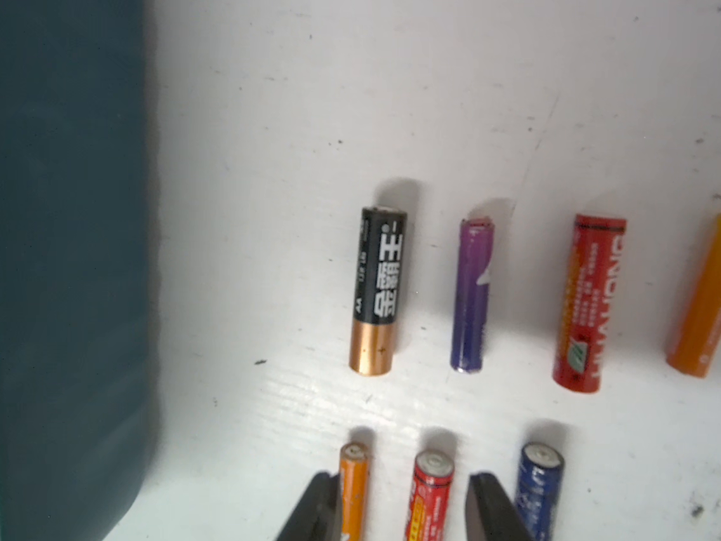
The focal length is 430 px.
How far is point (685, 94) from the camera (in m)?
0.12
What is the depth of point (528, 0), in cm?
11.7
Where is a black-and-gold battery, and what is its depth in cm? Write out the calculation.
Pixel: (381, 235)
Edges: (369, 375), (385, 207)
Size in pixels = √((385 - 369)² + (375 - 207)²) = 169 px
Actual size ≈ 4.8 cm
Depth = focal length · actual size / size in pixels = 430 · 4.8 / 169 = 12.2 cm
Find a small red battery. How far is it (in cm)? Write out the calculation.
Pixel: (597, 246)
Edges: (576, 391), (601, 217)
Size in pixels = √((601 - 576)² + (391 - 217)²) = 176 px
Actual size ≈ 4.5 cm
Depth = focal length · actual size / size in pixels = 430 · 4.5 / 176 = 11.0 cm
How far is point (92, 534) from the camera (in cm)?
12.5
